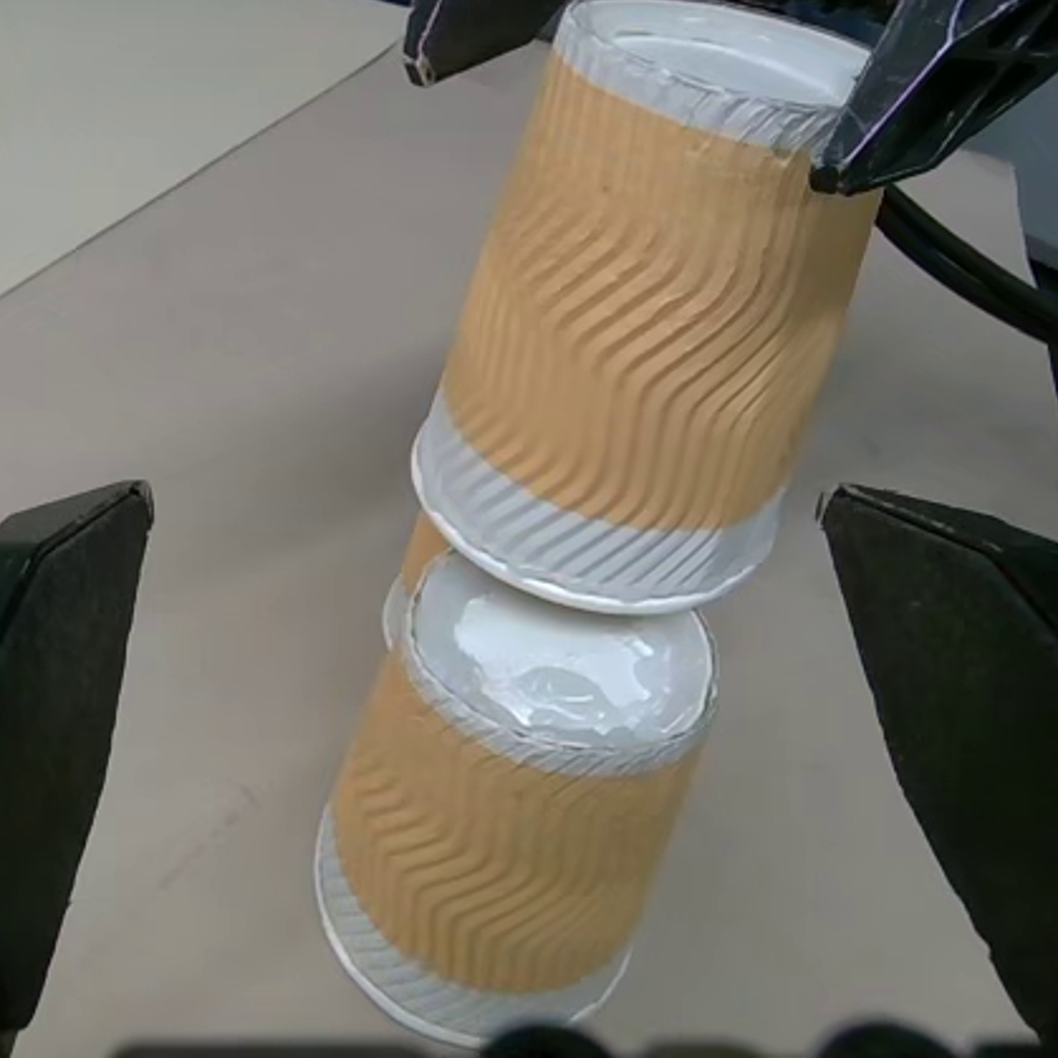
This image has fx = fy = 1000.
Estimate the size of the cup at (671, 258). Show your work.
Actual span ≈ 9.3 cm
Edge pixels: (557, 602), (754, 13)
Span in the image = √((754 − 557)² + (602 − 13)²) = 621 px
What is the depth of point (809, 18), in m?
0.178
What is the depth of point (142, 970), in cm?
19.4
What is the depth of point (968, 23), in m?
0.101
